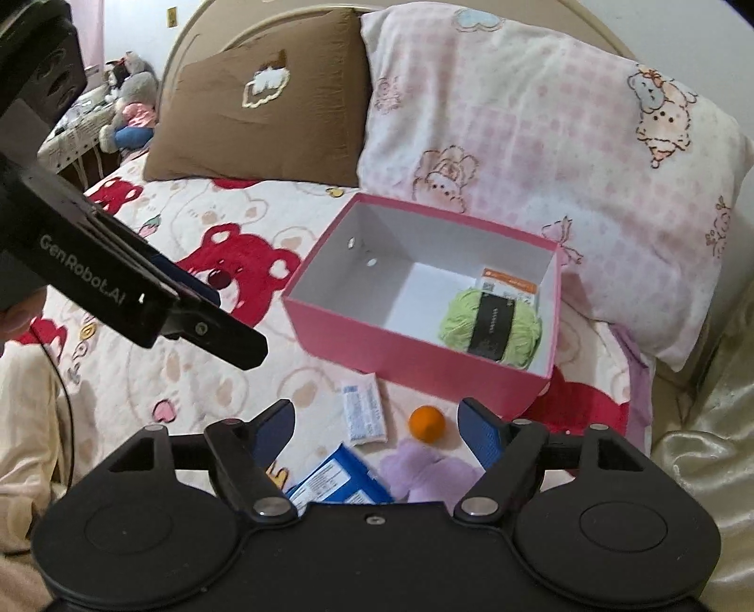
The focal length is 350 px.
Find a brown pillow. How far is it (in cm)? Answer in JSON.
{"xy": [259, 104], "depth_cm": 57.5}
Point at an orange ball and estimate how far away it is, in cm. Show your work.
Pixel: (427, 424)
Edges: (408, 420), (446, 428)
Apparent size = √((446 − 408)² + (428 − 420)²) = 39 px
Real size ≈ 3.9 cm
Distance = focal length × real size / apparent size = 350 × 3.9 / 39 = 35.0 cm
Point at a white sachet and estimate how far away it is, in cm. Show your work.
Pixel: (363, 414)
Edges: (343, 412), (382, 404)
Apparent size = √((382 − 343)² + (412 − 404)²) = 40 px
Real size ≈ 4.3 cm
Distance = focal length × real size / apparent size = 350 × 4.3 / 40 = 37.6 cm
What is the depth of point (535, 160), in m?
0.41
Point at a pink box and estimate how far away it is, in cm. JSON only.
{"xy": [405, 344], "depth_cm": 32.6}
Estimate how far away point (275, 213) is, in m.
0.60
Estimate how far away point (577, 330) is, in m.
0.43
